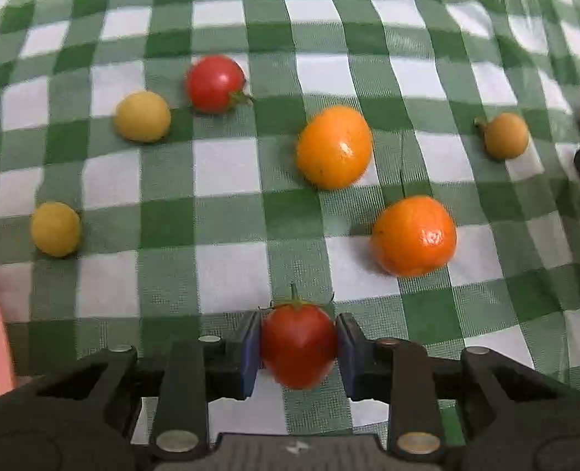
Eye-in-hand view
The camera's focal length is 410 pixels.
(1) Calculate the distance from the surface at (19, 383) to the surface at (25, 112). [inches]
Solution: 6.0 inches
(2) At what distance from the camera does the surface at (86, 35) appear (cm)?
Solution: 21.9 centimeters
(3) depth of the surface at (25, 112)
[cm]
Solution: 20.0 centimeters
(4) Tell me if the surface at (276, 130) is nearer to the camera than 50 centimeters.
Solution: yes
